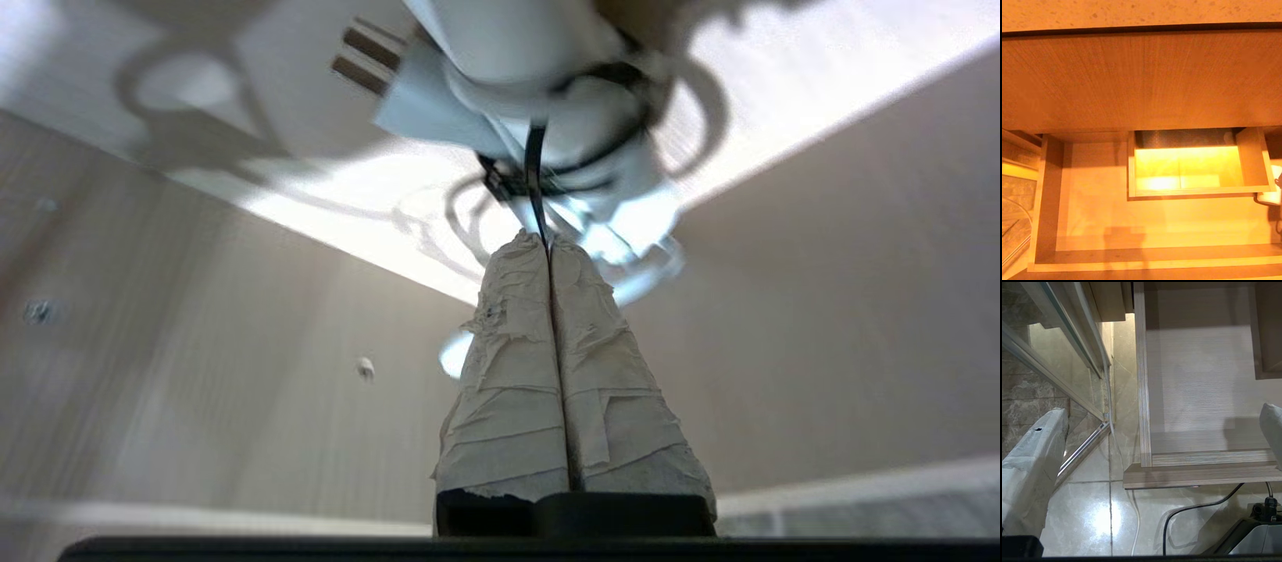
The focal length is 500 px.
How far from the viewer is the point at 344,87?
16.1 cm

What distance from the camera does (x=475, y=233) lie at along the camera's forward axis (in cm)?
23.0

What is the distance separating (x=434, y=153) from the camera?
19.0cm
